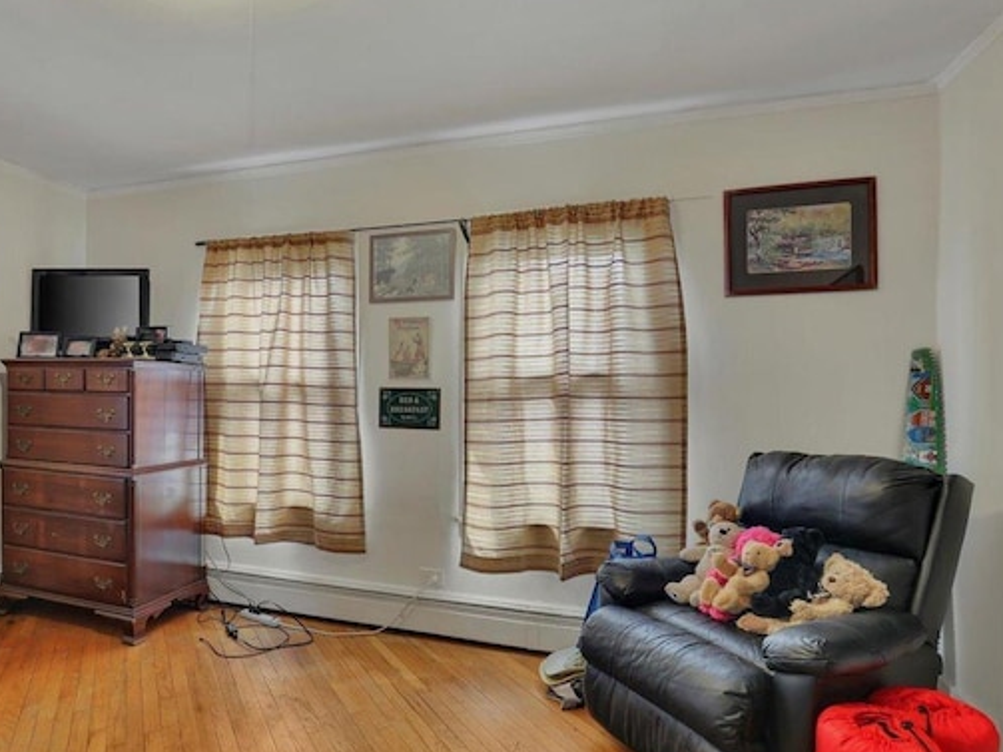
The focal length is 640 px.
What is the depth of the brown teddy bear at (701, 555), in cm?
226.0
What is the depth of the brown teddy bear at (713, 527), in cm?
239.8
